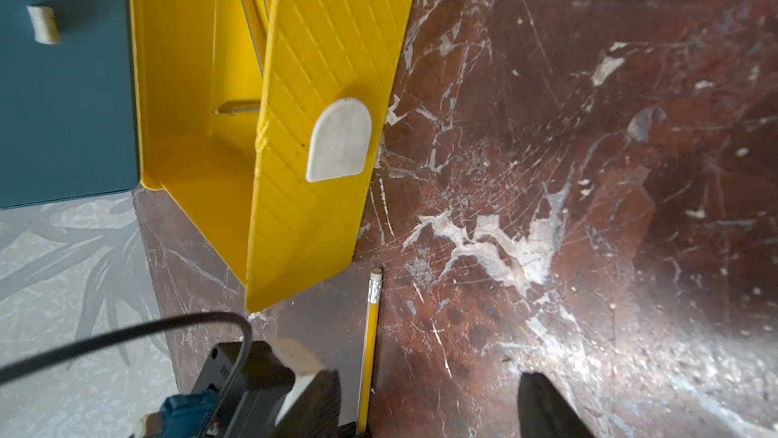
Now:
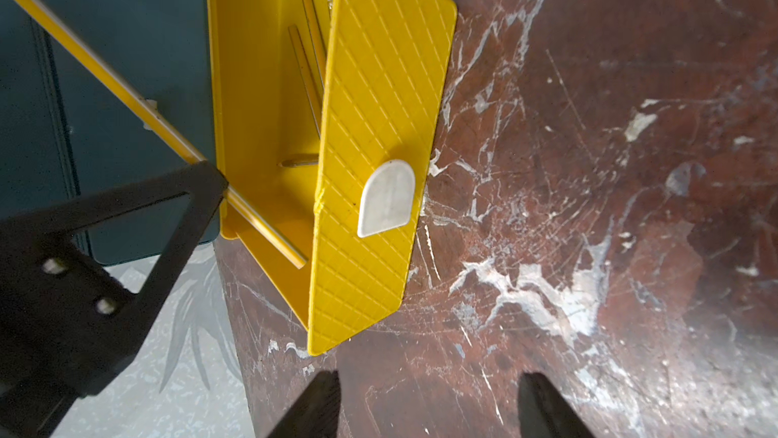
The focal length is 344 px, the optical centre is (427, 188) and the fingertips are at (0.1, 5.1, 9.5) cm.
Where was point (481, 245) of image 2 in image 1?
[439, 198]
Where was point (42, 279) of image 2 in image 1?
out of view
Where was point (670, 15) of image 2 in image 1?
out of view
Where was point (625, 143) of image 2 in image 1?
[591, 88]
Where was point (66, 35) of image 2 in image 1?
out of view
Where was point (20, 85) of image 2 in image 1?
out of view
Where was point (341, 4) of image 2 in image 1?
out of view
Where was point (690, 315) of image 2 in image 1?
[639, 259]
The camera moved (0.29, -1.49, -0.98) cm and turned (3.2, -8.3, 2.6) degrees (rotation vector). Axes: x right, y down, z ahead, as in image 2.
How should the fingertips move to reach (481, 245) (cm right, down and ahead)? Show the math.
Same point in image 1: (439, 198)
Lens distortion: small, but non-square pixels can throw off triangulation
Depth ≈ 18.3 cm
Right of the camera = (x - centre x) * depth / focal length = (481 - 427) * 18.3 / 344 = 2.9 cm
Down from the camera = (y - centre y) * depth / focal length = (245 - 188) * 18.3 / 344 = 3.0 cm
Offset = (right, down, depth) - fingertips = (2.9, 3.0, 18.3) - (0.1, 5.1, 9.5) = (2.8, -2.1, 8.8) cm
Between the fingers? no
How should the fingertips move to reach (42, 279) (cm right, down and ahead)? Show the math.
Same point in image 1: out of view, so can't triangulate
Depth ≈ 12.2 cm
Right of the camera ≈ -13.7 cm
Down from the camera ≈ 3.0 cm
Offset = (right, down, depth) - fingertips = (-13.7, 3.0, 12.2) - (0.1, 5.1, 9.5) = (-13.8, -2.1, 2.7) cm
Between the fingers? no
